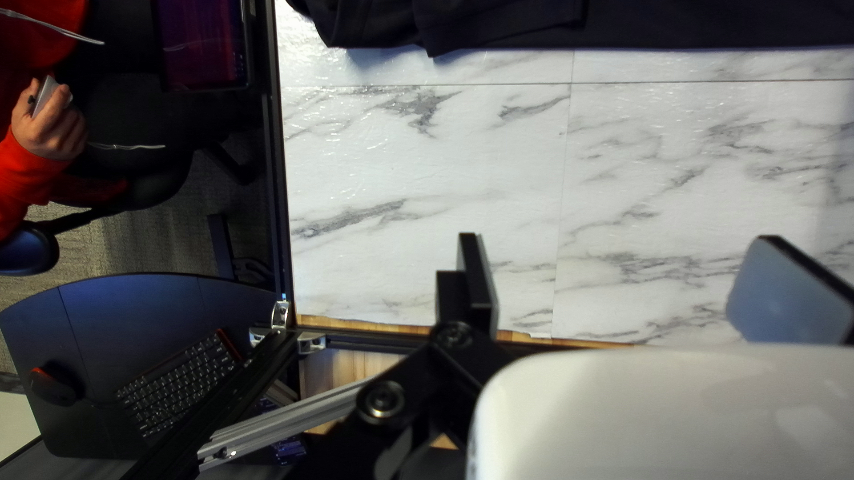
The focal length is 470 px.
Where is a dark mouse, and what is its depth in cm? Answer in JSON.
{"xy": [54, 389], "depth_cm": 92.4}
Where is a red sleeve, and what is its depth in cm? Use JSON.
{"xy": [28, 170], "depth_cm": 69.8}
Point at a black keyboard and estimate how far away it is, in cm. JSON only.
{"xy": [161, 394], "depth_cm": 88.0}
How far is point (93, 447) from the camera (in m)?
0.975
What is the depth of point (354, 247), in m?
0.545
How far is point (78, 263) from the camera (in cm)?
165.6
